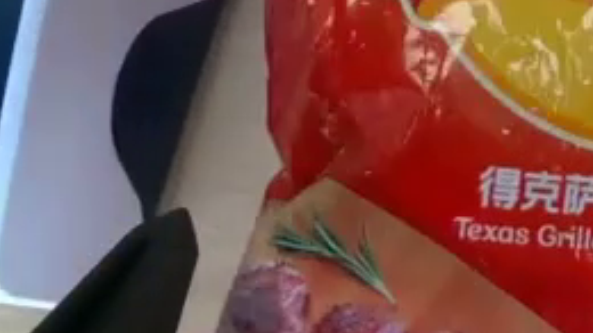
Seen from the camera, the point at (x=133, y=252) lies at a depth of 11 cm.
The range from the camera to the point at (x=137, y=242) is 11 cm.
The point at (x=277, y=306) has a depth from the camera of 13 cm.
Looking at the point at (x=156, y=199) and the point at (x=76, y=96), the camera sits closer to the point at (x=76, y=96).
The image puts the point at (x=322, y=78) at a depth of 14 cm.
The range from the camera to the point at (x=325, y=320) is 13 cm.
